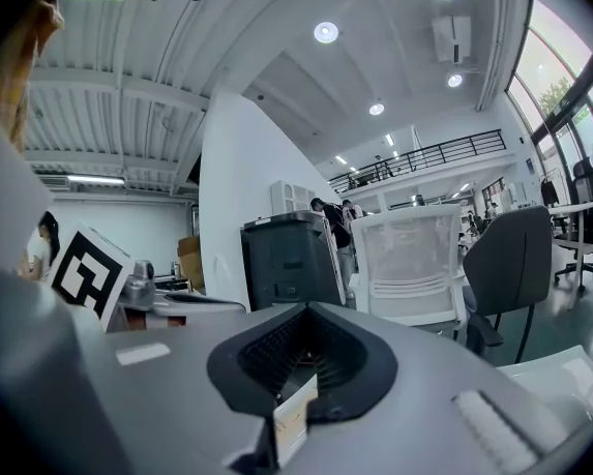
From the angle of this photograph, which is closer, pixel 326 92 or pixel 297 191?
pixel 297 191

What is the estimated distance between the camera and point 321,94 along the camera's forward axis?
150.68 inches

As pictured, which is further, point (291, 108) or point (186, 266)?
point (291, 108)

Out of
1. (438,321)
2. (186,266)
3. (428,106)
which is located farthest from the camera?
(428,106)

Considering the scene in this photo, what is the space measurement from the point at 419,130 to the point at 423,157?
38.80 inches

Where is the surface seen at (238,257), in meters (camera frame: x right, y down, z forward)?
(-0.407, 0.140, 1.071)

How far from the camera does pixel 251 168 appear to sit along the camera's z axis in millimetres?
2197

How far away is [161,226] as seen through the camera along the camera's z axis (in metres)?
2.987

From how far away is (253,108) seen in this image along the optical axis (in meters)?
2.352

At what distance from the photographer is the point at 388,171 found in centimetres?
472.6

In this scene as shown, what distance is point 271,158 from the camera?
100.91 inches

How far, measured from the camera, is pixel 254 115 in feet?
7.729

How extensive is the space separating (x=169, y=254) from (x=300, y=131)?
6011mm

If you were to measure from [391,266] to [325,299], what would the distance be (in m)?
0.504

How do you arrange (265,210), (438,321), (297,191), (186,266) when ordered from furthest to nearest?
(297,191) → (265,210) → (186,266) → (438,321)

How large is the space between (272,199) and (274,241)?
1.624 metres

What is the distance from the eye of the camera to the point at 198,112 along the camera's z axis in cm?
127.2

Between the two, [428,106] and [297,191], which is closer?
[297,191]

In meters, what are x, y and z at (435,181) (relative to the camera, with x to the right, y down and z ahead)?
(4.201, -1.651, 3.539)

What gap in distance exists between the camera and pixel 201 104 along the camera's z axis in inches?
48.77

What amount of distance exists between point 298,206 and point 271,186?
1.833 ft

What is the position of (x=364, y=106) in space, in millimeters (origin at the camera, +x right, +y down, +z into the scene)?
(2355, -4628, 4124)

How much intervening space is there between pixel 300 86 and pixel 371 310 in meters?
5.691
